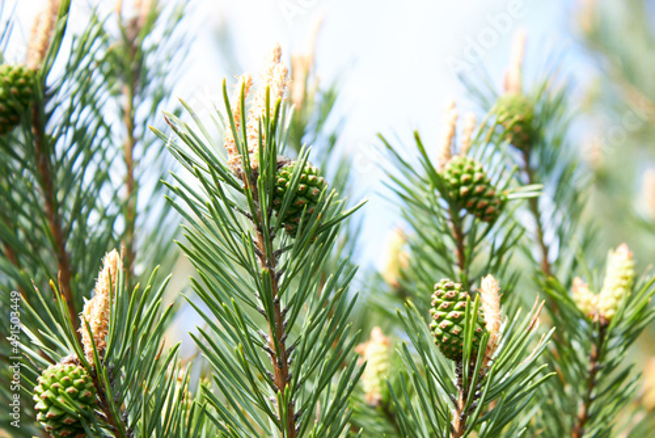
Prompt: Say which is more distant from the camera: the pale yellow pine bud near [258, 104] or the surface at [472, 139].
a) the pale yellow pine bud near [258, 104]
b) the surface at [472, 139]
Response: b) the surface at [472, 139]

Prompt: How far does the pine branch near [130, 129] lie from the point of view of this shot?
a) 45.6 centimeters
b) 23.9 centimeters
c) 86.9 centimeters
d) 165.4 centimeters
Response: a) 45.6 centimeters

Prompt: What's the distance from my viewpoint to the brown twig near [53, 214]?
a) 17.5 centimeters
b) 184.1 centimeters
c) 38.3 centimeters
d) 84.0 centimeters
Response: c) 38.3 centimeters

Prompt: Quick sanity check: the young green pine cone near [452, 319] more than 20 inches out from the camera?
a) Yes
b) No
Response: b) No

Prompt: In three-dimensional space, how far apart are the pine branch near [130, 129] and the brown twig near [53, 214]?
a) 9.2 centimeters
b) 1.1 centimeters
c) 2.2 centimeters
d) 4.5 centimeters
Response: a) 9.2 centimeters

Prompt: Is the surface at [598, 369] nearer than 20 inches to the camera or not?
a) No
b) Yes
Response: b) Yes

